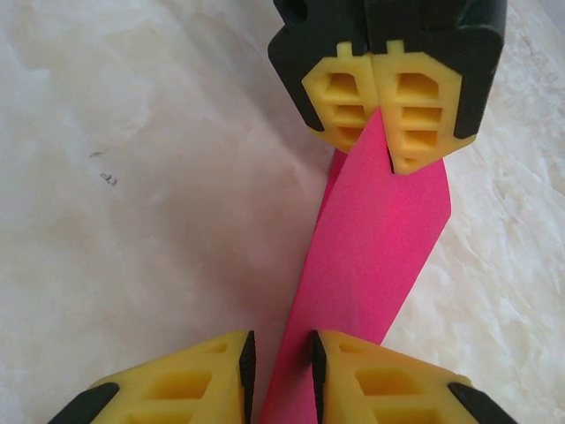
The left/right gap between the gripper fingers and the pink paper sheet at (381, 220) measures 0.034 m right.
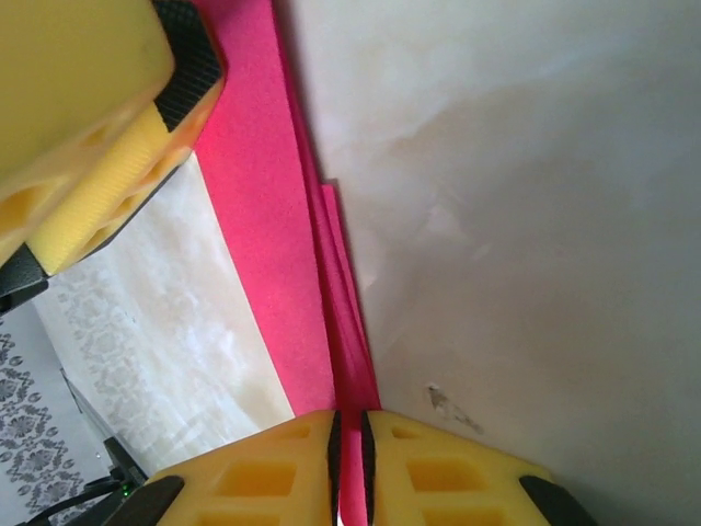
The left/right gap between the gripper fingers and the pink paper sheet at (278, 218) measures 0.015 m left.
